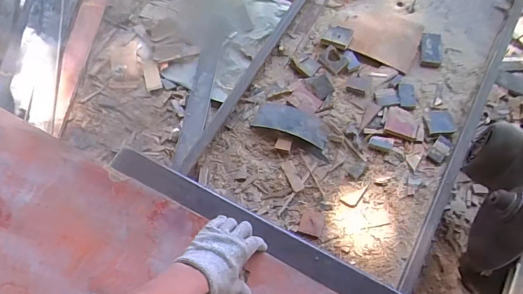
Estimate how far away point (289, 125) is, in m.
0.757
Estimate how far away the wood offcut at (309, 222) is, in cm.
72.7
